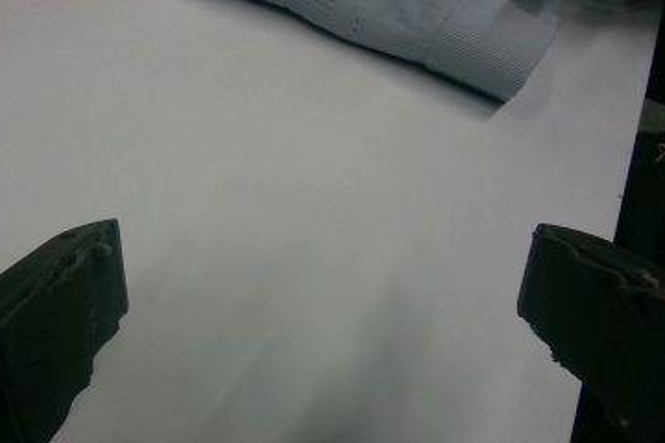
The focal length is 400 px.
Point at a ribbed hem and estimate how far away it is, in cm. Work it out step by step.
Pixel: (492, 39)
Edge pixels: (446, 22), (537, 62)
Apparent span = √((537 − 446)² + (62 − 22)²) = 99 px
Real span ≈ 5.5 cm
Depth = focal length × real span ÷ apparent span = 400 × 5.5 ÷ 99 = 22.2 cm
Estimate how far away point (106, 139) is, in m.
0.20
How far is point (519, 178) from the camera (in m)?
0.21
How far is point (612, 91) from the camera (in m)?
0.26
